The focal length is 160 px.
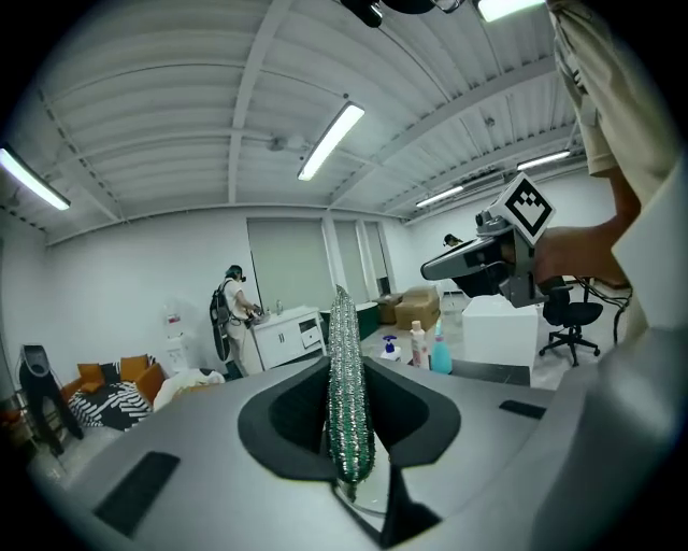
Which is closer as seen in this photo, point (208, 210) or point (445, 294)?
point (208, 210)

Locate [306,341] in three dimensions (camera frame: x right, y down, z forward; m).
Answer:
(-0.547, 0.945, 2.297)

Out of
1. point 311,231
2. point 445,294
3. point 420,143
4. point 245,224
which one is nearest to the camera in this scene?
point 420,143

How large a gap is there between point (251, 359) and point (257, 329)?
0.391 m

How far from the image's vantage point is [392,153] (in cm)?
183.3

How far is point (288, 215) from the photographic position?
2.878 metres

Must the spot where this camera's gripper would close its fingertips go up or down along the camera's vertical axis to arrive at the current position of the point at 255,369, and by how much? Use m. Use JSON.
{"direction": "down", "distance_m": 1.104}

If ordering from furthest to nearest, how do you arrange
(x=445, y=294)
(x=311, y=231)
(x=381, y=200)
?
(x=445, y=294), (x=381, y=200), (x=311, y=231)

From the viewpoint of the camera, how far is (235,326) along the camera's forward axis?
1.678 metres

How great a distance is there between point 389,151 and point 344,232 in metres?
2.021

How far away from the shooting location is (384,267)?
4.292m

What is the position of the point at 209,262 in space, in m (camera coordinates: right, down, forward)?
(-2.044, -0.247, 2.052)

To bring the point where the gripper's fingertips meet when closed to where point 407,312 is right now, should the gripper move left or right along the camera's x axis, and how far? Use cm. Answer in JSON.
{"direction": "right", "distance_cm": 115.4}

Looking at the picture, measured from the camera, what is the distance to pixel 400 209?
432.8cm

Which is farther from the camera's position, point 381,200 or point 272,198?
point 381,200

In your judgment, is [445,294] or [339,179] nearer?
[339,179]

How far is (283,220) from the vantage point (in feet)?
9.494

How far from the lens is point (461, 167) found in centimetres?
236.0

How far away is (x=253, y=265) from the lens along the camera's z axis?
248.8cm

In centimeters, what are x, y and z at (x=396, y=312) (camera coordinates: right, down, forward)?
(100.4, 66.0, 299.7)

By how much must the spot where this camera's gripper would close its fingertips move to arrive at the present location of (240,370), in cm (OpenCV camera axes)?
(-135.9, 115.7, 163.7)

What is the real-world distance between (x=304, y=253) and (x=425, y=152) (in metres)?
2.747

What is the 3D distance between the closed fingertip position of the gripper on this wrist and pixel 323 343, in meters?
2.576

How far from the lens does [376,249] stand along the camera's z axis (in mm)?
4196

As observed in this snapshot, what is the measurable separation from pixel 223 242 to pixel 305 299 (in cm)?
173.0

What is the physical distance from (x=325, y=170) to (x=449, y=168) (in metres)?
2.407

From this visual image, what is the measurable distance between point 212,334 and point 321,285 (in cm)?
208.3
